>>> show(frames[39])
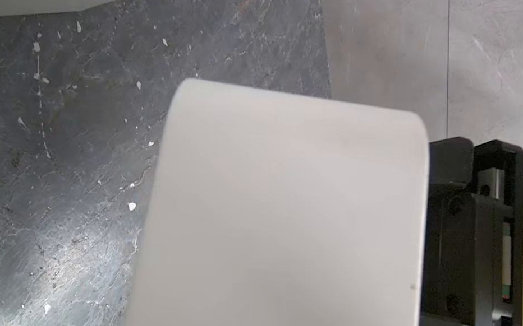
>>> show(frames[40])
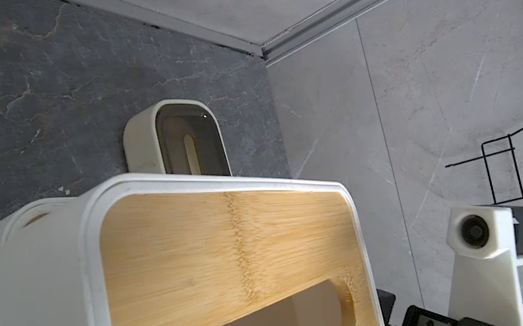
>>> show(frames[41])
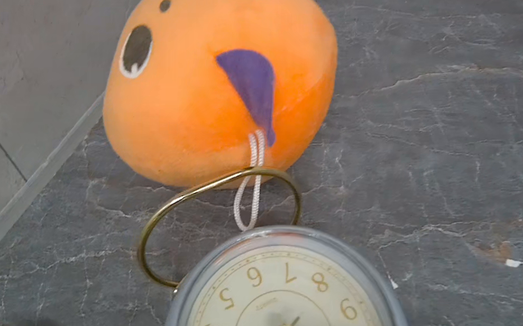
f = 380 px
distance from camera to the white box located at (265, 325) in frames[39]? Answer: about 0.069 m
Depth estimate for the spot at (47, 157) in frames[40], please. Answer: about 0.393 m
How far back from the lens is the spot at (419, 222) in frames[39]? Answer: about 0.076 m
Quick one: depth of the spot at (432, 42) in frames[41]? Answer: about 0.316 m
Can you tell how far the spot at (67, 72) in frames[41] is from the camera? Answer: about 0.339 m
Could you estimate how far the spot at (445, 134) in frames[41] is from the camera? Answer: about 0.244 m
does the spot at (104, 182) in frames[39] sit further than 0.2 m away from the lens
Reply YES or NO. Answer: YES
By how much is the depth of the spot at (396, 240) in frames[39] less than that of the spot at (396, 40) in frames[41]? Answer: 0.247 m
